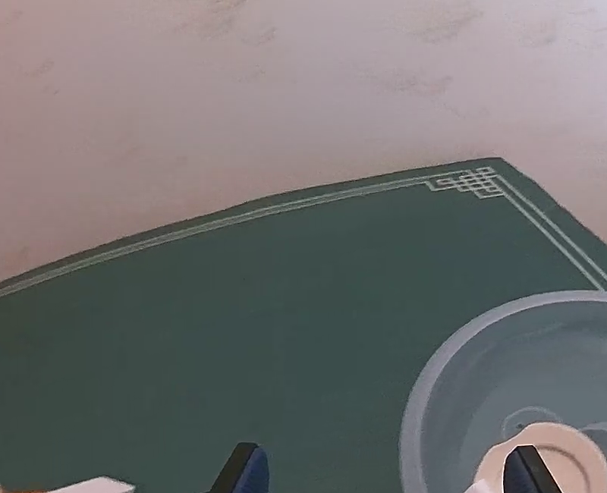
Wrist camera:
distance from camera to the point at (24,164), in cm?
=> 52.3
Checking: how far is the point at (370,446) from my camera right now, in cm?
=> 24.0
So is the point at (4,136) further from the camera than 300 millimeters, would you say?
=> yes
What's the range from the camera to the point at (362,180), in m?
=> 0.533
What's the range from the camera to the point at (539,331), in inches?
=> 10.2
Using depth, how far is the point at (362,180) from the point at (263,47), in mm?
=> 191
